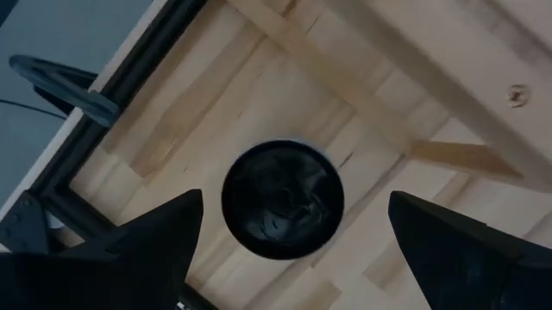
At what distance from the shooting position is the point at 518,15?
0.324 ft

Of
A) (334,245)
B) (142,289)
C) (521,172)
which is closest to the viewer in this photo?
(142,289)

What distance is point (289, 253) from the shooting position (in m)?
0.126

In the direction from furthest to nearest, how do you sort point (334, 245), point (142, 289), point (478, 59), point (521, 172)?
point (334, 245), point (521, 172), point (478, 59), point (142, 289)

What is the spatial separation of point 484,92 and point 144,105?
0.902ft

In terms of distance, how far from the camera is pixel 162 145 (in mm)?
281

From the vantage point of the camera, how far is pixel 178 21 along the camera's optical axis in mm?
259

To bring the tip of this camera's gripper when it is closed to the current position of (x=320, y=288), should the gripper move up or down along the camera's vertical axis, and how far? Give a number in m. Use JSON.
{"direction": "down", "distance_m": 0.117}

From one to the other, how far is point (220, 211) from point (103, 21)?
23.4cm

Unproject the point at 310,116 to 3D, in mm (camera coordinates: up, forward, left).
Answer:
(40, 271, -31)

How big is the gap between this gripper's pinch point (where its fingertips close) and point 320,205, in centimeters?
1.7

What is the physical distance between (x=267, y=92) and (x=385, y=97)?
113 millimetres

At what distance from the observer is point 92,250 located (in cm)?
6.0

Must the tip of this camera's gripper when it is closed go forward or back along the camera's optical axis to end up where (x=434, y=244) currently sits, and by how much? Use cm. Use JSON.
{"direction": "back", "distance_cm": 2.7}

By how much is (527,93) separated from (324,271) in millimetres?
237

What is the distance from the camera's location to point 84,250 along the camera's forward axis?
60mm

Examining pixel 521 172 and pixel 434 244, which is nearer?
pixel 434 244

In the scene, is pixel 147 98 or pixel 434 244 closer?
pixel 434 244

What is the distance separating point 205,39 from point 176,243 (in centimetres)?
23.7

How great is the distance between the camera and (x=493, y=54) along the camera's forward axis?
0.328 ft

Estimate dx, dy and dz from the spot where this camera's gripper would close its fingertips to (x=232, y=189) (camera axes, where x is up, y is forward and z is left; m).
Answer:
(0.005, 0.015, 0.030)

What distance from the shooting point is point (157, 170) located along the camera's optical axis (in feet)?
0.934

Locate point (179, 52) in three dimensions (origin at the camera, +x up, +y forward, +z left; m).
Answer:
(0.103, 0.271, 0.096)

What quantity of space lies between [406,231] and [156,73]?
26.5cm

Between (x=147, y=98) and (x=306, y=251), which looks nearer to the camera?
(x=306, y=251)

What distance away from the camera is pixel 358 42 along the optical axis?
0.262 metres

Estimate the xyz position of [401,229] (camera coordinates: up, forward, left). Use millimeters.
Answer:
(-26, 100, -44)
